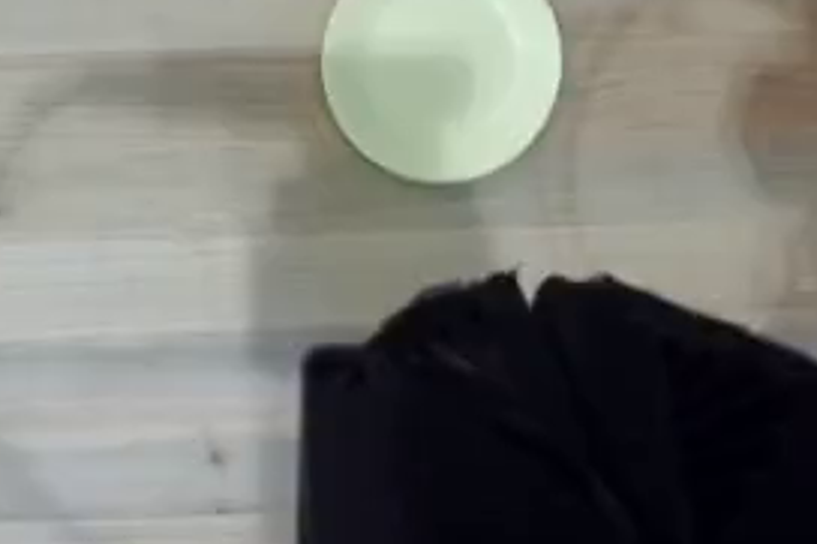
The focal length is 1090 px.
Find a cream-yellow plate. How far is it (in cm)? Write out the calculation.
Pixel: (446, 40)
Edges: (322, 61), (560, 61)
Apparent size = 560 - 322 = 238 px
Actual size ≈ 11.4 cm
Depth = focal length * actual size / apparent size = 1090 * 11.4 / 238 = 52.2 cm
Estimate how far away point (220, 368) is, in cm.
54.0
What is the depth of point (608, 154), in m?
0.538
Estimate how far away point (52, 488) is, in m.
0.542
